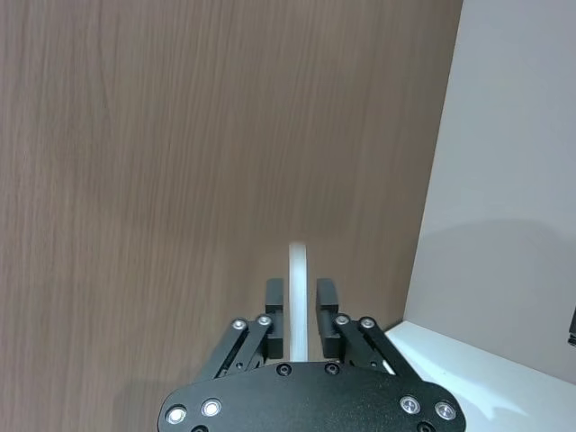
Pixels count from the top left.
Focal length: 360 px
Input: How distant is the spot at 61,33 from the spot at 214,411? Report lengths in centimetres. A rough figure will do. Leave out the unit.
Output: 21
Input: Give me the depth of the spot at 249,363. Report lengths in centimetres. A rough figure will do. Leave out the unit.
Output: 14
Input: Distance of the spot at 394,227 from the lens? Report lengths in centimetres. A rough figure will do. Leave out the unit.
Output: 63
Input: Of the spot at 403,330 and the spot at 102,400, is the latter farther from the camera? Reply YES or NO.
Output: NO
